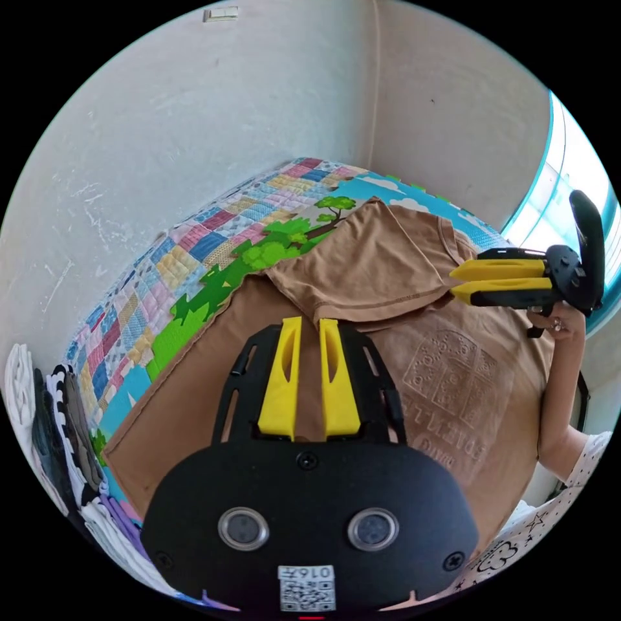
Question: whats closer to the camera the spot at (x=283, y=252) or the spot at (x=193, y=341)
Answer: The spot at (x=193, y=341)

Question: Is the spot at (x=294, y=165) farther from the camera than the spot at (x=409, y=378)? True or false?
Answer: True

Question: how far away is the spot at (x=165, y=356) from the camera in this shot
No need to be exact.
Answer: Approximately 12 inches

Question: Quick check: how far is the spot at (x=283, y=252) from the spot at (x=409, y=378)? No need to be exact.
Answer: Approximately 14 inches

